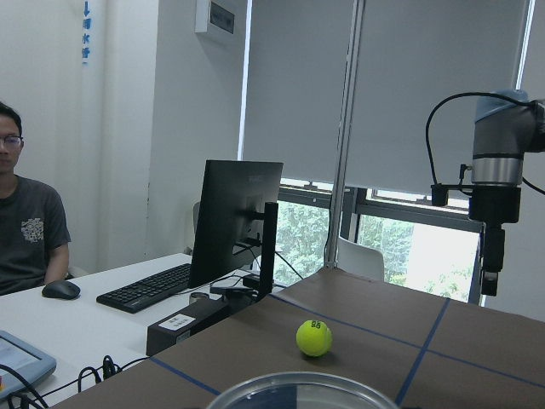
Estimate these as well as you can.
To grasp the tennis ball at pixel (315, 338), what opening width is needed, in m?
0.066

